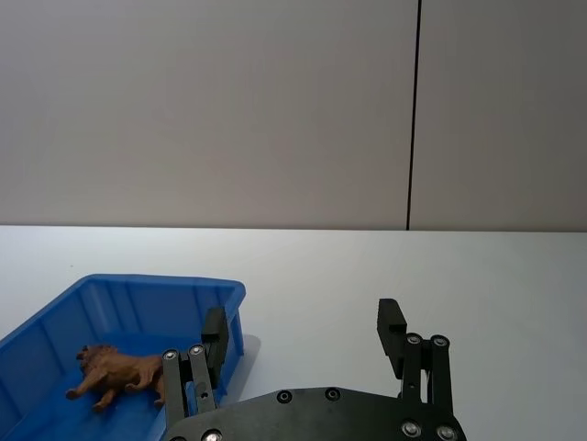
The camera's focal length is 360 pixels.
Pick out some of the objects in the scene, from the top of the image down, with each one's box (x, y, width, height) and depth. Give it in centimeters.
1. blue plastic bin: [0, 275, 245, 166]; 37.9 cm
2. brown lion figurine: [65, 345, 100, 68]; 30.9 cm

